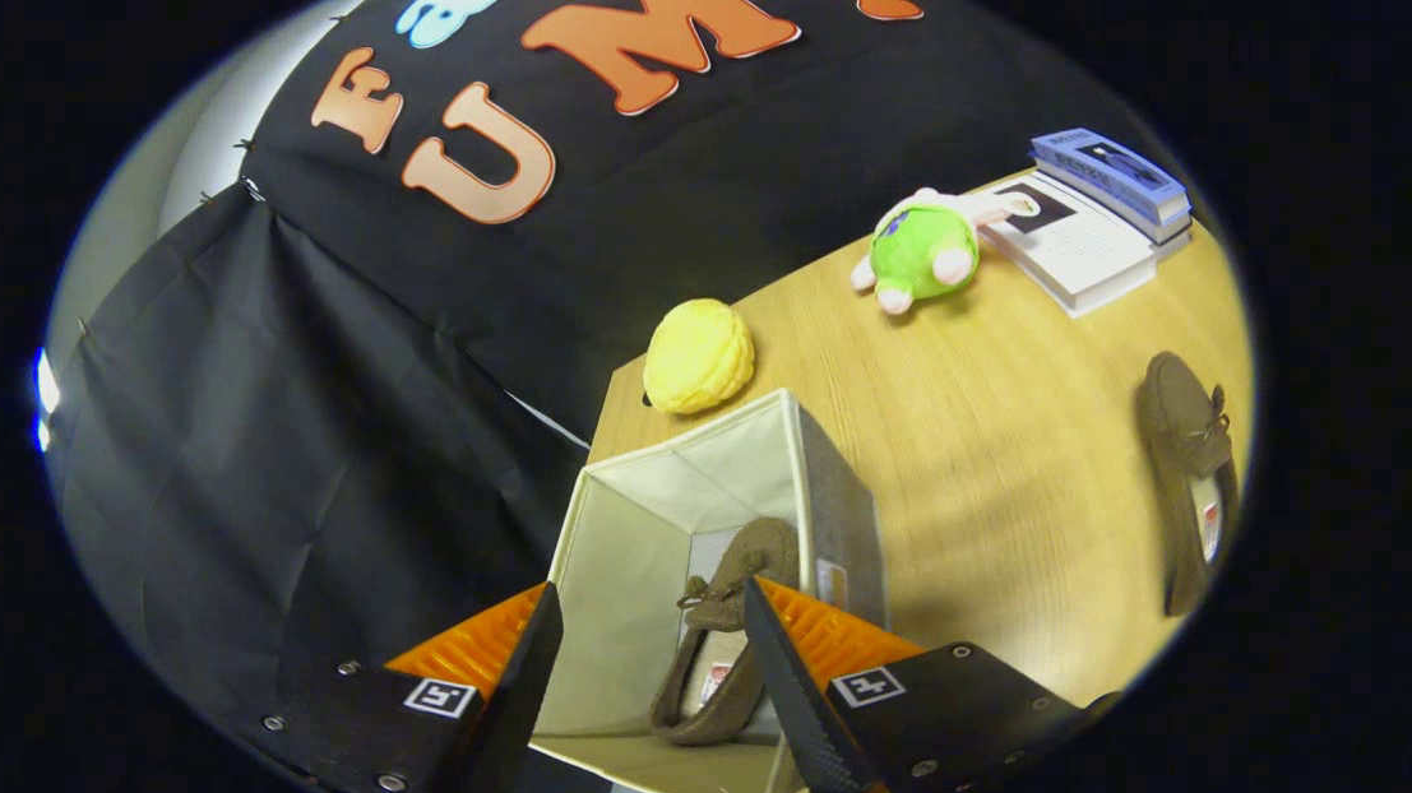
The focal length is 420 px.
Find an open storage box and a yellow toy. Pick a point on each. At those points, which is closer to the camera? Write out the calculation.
Open storage box: pixel (637, 538), depth: about 36.0 cm
Yellow toy: pixel (698, 356), depth: about 49.2 cm
Compare the depths: 36.0 < 49.2
Answer: open storage box
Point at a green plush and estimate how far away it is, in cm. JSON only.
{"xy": [924, 251], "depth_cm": 31.2}
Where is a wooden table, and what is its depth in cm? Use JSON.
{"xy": [992, 449], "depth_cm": 25.9}
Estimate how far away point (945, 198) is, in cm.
30.5
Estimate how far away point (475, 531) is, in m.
0.820
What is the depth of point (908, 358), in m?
0.379
